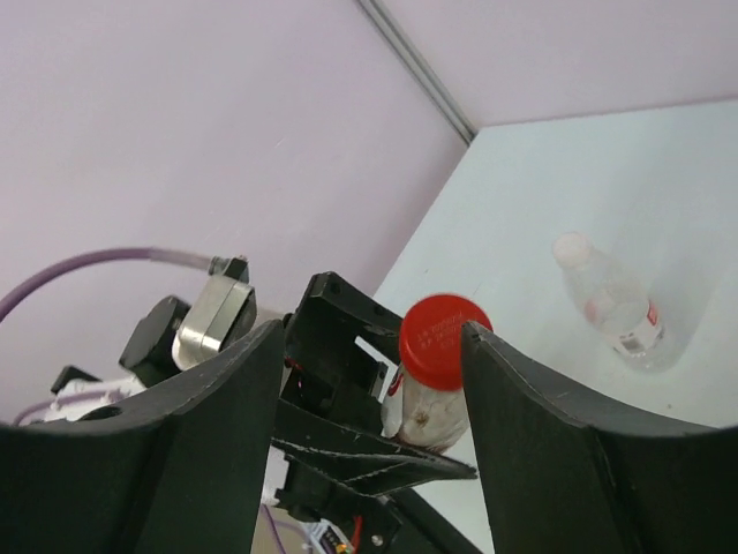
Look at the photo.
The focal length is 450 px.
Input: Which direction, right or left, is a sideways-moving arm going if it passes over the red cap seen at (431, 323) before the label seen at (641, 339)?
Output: right
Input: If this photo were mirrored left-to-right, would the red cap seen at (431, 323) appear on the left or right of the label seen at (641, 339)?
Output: right
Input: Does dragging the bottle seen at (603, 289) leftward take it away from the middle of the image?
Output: no
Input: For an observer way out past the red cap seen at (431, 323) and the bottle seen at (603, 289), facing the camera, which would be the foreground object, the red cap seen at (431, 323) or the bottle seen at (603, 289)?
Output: the bottle
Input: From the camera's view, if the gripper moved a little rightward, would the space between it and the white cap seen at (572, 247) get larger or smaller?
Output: smaller
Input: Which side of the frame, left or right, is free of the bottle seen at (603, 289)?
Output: left
